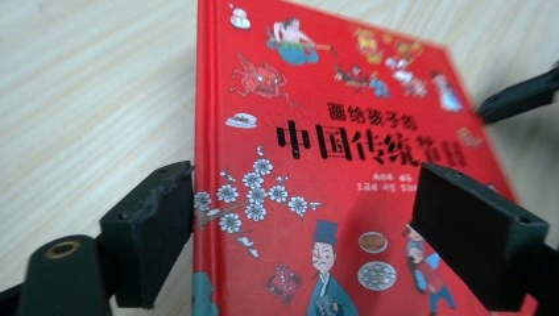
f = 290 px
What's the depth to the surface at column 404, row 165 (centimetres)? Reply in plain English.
The z-distance from the camera to the surface at column 404, row 165 is 16.3 centimeters.

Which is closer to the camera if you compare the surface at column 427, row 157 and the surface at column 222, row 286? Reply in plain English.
Of the surface at column 427, row 157 and the surface at column 222, row 286, the one in front from the camera's view is the surface at column 222, row 286.

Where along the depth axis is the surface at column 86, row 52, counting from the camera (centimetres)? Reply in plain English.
The camera sees the surface at column 86, row 52 at a depth of 19.2 centimeters.

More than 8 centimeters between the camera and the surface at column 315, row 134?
Yes.

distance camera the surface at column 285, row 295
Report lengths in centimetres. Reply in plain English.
Seen from the camera, the surface at column 285, row 295 lies at a depth of 9.4 centimeters.

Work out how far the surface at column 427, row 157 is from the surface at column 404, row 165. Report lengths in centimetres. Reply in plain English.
The vector from the surface at column 427, row 157 to the surface at column 404, row 165 has a length of 2.0 centimeters.

